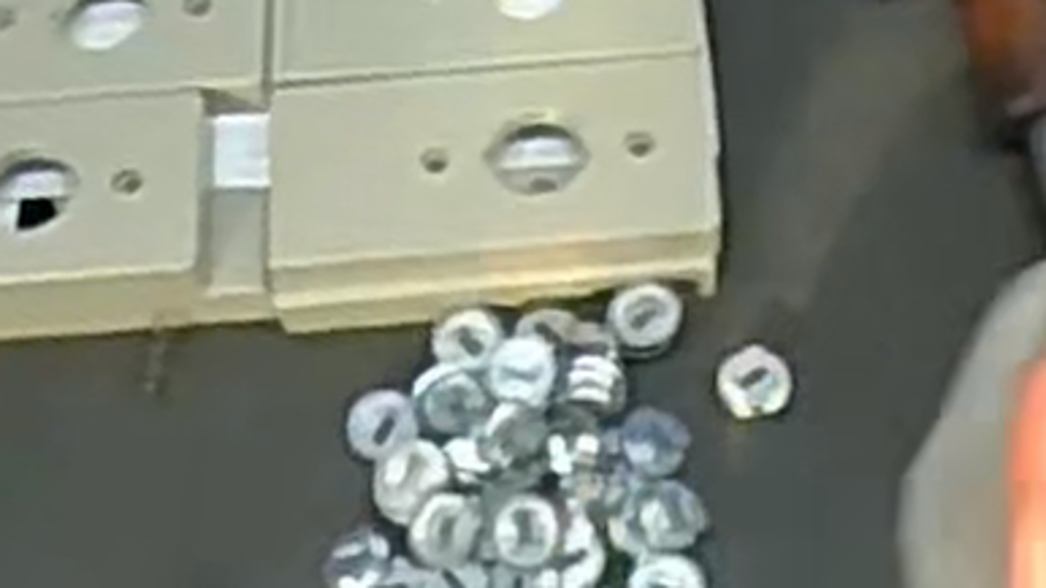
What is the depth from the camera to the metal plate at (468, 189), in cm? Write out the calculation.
Edge pixels: (266, 212), (720, 174)
Actual size across the view ≈ 9.6 cm
Size in the image = √((720 − 266)² + (212 − 174)²) = 456 px
Focal length ≈ 2170 px
Depth = focal length × actual size / size in the image = 2170 × 9.6 / 456 = 45.7 cm
